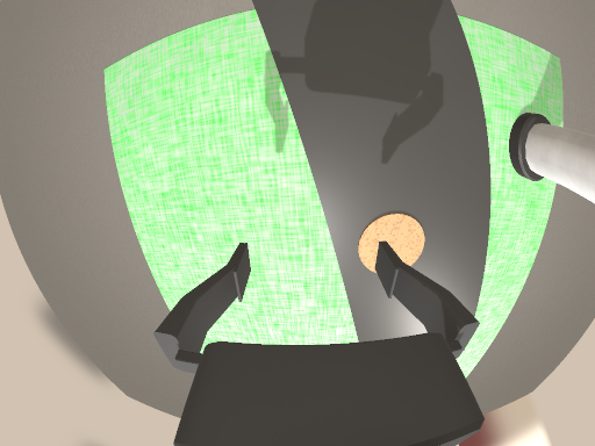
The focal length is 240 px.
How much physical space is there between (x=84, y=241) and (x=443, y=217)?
2.216 m

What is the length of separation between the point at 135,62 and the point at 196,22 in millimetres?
923

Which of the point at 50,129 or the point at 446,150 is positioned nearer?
the point at 446,150

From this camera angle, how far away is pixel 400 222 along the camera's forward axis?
0.845ft

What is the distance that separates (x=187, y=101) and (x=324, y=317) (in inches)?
13.72

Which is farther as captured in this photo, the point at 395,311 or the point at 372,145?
the point at 395,311

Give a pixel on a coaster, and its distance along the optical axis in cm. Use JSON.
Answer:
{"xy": [395, 234], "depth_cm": 26.4}

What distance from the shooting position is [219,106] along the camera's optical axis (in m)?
0.228

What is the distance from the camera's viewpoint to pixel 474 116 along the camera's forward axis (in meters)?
0.197

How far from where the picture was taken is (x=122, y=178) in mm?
275

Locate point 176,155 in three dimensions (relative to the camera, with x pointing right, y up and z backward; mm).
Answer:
(-148, 83, -255)

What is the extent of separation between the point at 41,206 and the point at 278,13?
8.816 ft

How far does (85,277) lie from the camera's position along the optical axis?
1567mm

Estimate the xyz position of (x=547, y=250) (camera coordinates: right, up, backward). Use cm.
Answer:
(181.1, -19.7, -101.1)

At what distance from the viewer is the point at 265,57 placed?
0.662 feet

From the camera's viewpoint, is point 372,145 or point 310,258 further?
point 310,258

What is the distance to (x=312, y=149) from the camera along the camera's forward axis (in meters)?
0.238

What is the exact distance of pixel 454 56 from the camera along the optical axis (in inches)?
6.78
